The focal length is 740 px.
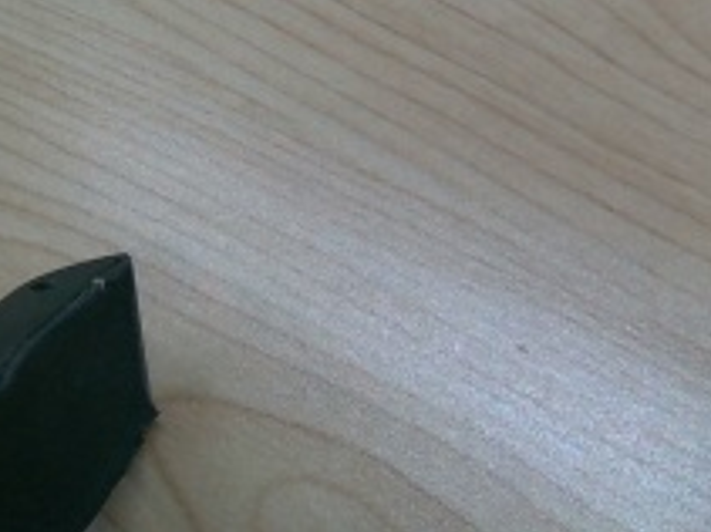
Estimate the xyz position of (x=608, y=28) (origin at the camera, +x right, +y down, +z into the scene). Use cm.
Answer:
(4.3, -4.1, 12.0)

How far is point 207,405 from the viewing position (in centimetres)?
10.1

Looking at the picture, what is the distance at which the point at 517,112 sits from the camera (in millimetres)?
115

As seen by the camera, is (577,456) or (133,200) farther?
(133,200)

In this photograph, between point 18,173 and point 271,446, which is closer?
point 271,446

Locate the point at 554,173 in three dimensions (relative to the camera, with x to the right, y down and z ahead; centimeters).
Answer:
(3.1, -1.4, 11.0)

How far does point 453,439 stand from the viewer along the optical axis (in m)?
0.096

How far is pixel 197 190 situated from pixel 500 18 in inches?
2.31

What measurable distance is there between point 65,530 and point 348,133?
69mm

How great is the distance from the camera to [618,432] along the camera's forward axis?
93mm

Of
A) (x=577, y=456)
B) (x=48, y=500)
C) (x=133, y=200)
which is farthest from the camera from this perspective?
(x=133, y=200)

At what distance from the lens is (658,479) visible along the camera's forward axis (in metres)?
0.091

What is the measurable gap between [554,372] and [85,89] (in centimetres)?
8.8

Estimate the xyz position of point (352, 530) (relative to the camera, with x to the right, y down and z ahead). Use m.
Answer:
(0.000, 0.033, 0.093)

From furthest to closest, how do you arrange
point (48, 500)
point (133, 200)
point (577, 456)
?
point (133, 200)
point (577, 456)
point (48, 500)

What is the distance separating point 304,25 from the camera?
127 mm

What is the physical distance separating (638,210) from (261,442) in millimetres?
63

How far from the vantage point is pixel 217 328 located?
0.346 feet

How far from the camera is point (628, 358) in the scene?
9.7 centimetres

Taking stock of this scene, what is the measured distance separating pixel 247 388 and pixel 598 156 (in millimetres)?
62

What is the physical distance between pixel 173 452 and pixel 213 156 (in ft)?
0.149

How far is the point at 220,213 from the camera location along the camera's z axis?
0.113m

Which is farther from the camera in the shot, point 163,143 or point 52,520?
point 163,143
